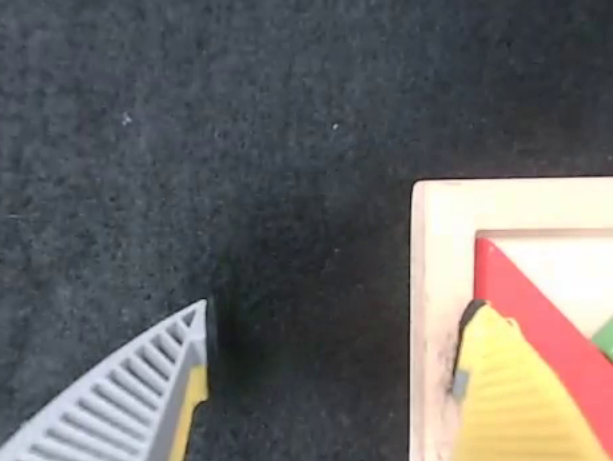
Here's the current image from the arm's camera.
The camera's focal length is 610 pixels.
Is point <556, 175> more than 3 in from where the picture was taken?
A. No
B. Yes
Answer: B. Yes
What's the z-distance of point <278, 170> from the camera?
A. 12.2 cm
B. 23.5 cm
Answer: A. 12.2 cm
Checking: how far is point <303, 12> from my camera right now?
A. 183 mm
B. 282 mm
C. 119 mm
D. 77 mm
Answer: C. 119 mm
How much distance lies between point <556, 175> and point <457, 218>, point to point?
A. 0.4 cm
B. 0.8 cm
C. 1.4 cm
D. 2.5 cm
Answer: D. 2.5 cm
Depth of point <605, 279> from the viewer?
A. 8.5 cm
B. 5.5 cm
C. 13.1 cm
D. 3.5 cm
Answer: C. 13.1 cm
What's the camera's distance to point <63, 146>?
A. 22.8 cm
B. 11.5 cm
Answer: B. 11.5 cm
